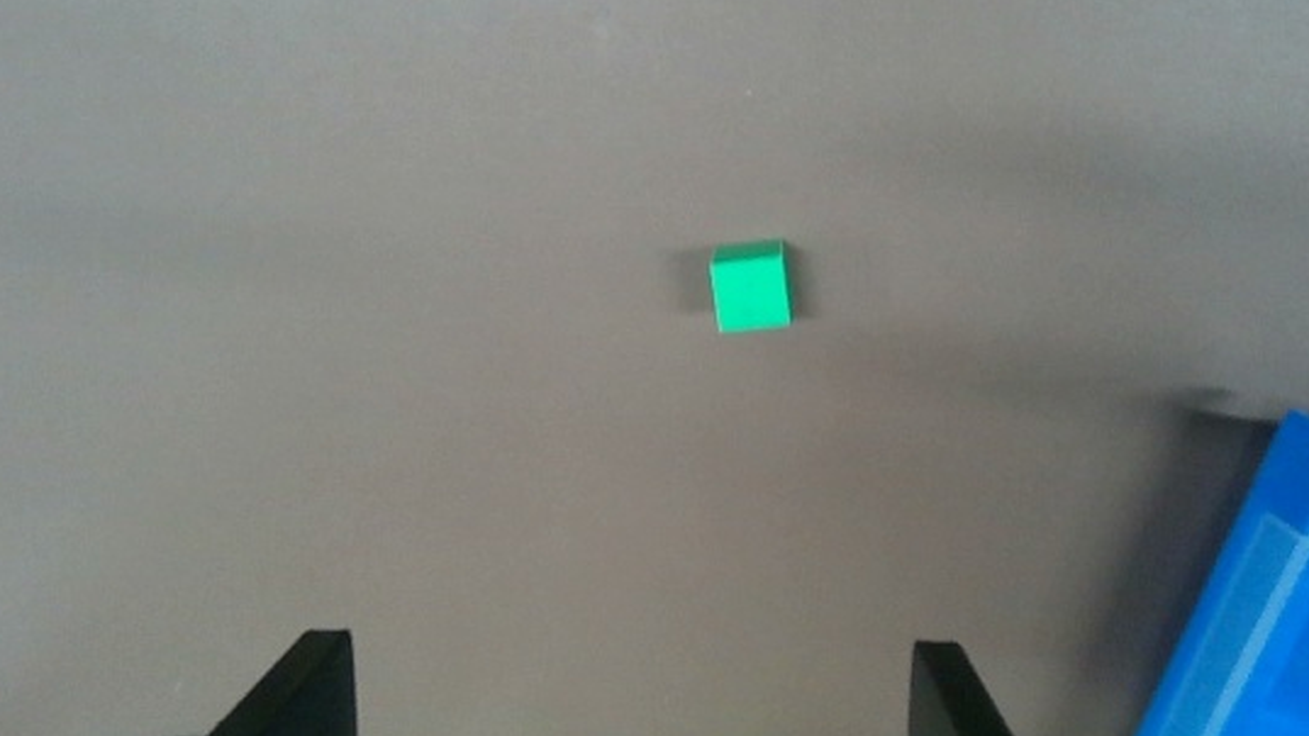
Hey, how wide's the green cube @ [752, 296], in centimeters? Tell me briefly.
The real-world width of the green cube @ [752, 296] is close to 3.6 centimeters.
